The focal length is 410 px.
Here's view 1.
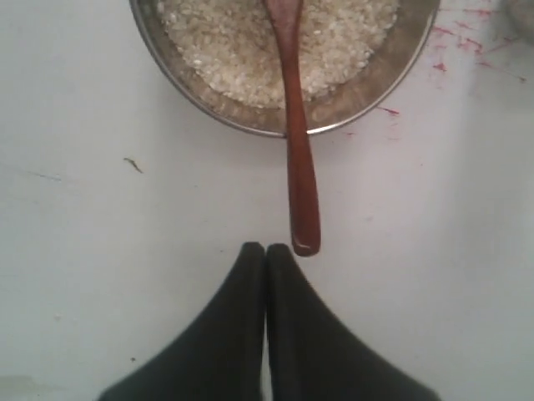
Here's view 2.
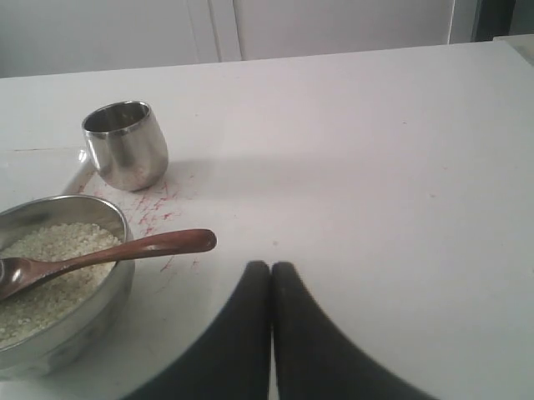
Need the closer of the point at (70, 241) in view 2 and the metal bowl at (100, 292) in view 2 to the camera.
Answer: I'd say the metal bowl at (100, 292) in view 2.
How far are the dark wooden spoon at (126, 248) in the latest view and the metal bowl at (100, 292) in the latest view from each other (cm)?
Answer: About 3.0 cm, straight-line.
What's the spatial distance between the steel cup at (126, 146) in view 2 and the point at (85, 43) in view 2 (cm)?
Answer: My estimate is 89.3 cm.
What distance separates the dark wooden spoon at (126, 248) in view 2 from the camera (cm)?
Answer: Close to 26.6 cm.
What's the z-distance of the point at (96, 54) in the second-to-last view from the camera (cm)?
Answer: Depth: 24.2 cm.
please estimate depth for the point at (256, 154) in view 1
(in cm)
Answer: Roughly 28.0 cm from the viewpoint.
